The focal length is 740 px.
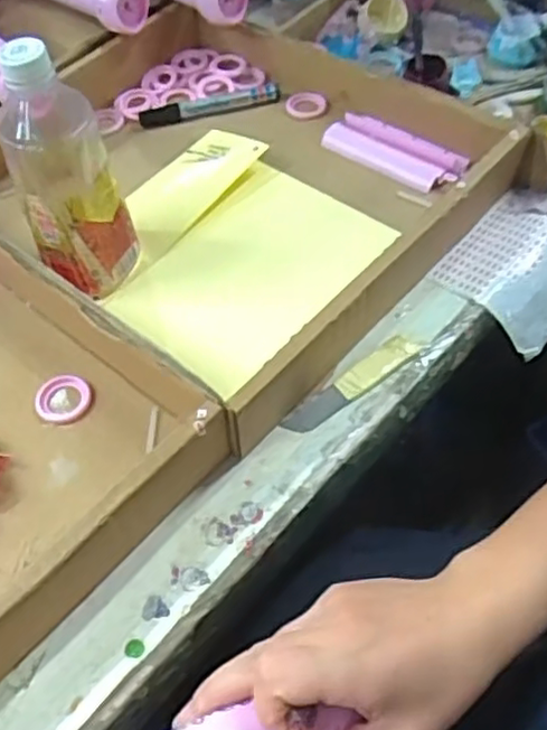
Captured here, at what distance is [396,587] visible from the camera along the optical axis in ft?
1.22

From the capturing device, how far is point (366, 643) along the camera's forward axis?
0.33m

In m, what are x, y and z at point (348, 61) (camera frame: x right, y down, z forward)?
(0.070, -0.287, 0.703)

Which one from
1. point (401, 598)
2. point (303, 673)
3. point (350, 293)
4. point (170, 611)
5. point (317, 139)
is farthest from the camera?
point (317, 139)

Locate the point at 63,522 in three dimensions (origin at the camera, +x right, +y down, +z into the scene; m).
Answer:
(-0.129, 0.096, 0.449)

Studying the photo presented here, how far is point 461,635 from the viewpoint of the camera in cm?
34.0

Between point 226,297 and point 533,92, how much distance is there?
35.5 cm

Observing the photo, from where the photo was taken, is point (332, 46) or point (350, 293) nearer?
point (350, 293)

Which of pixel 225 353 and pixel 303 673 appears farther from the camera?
pixel 225 353

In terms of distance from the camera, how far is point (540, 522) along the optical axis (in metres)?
0.39

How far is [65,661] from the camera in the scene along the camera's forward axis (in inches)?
16.04

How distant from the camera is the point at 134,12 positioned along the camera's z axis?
67.9 cm

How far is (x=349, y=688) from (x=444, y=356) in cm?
27.0

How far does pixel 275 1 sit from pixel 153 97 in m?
0.18

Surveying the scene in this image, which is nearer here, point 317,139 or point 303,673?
point 303,673

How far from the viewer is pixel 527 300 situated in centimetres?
56.9

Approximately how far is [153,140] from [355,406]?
33.9cm

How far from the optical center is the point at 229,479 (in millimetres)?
473

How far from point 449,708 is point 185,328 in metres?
0.34

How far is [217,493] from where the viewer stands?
1.531ft

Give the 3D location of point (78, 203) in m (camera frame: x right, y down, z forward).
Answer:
(-0.132, -0.109, 0.494)

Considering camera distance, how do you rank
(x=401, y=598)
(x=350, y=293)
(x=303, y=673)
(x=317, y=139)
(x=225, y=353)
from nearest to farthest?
(x=303, y=673) < (x=401, y=598) < (x=350, y=293) < (x=225, y=353) < (x=317, y=139)

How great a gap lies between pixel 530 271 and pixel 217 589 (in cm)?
33.4
